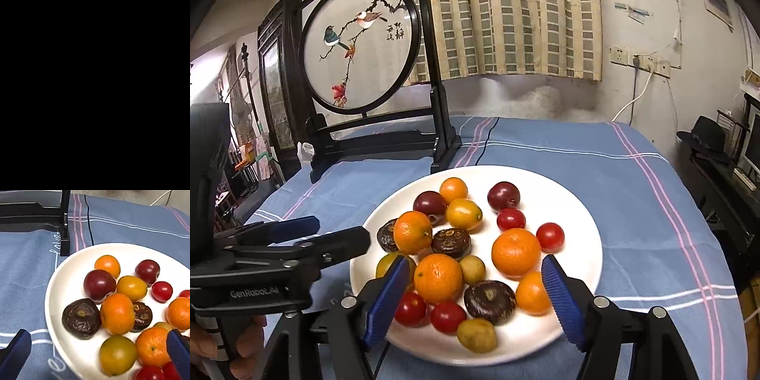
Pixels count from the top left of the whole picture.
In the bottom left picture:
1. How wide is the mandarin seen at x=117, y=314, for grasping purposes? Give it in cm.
Best guess: 3.4 cm.
